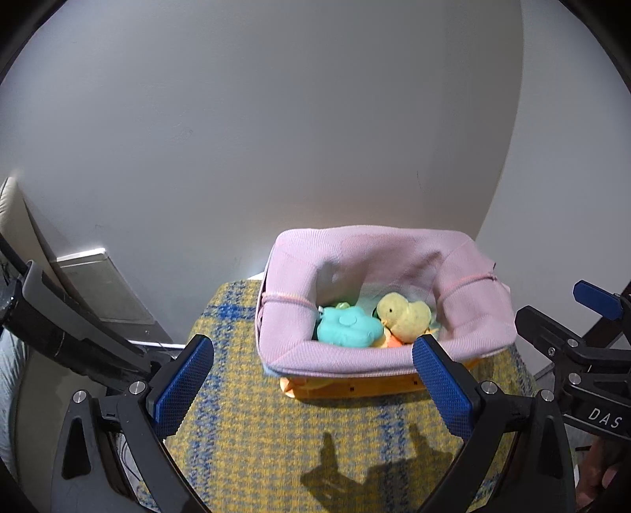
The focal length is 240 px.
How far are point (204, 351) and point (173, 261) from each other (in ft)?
1.734

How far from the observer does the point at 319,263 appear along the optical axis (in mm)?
282

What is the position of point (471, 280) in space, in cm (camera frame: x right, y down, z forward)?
(19.8, 1.9, 25.4)

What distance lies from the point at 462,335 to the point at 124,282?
843 millimetres

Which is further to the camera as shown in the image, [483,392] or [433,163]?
[433,163]

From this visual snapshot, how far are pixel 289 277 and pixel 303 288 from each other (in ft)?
0.071

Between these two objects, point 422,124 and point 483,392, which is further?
point 422,124

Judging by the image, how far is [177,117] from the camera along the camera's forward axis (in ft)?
0.984

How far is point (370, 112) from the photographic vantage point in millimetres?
303

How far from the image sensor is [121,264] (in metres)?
0.534

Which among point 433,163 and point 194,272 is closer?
point 433,163

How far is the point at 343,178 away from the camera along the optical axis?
0.387 m

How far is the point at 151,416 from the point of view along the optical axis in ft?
0.180

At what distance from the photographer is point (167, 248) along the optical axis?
50.5 centimetres

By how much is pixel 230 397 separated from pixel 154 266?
42.5 cm

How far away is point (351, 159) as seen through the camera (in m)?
0.361

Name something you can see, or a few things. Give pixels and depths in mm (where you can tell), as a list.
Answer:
- soft pink knitted fabric basket [378,253]: 302 mm
- yellow-and-blue checked woven cloth [245,426]: 277 mm
- yellow plush chick [404,314]: 283 mm
- turquoise flower-shaped soft toy [346,326]: 267 mm
- pale flat panel [99,284]

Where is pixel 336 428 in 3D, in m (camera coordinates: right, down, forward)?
(0.033, 0.217, 0.272)
